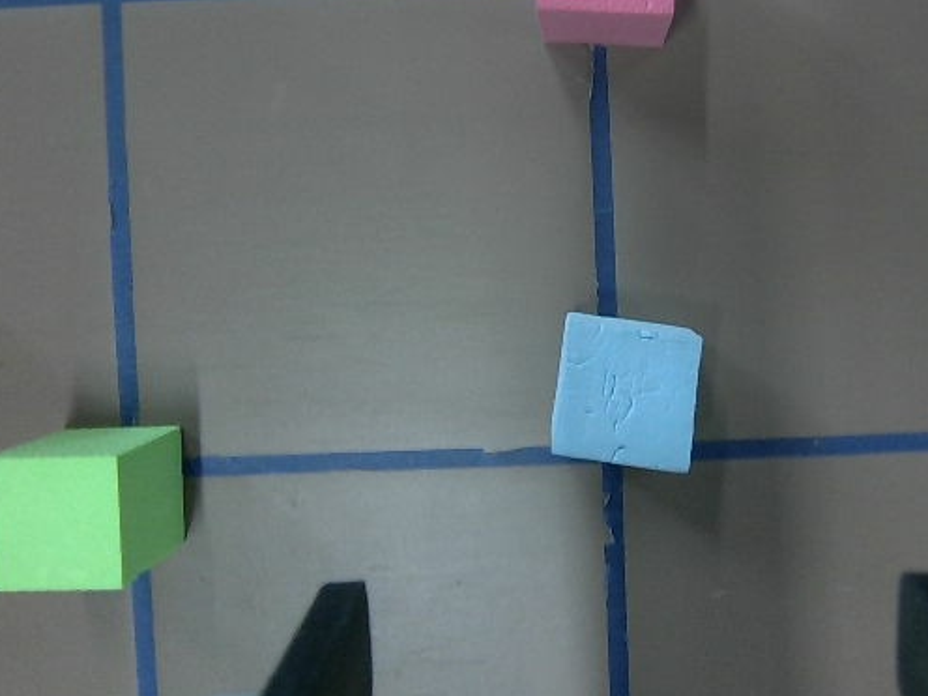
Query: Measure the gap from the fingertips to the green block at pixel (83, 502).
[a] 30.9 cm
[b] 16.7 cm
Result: a
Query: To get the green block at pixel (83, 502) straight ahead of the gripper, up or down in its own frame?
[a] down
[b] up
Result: a
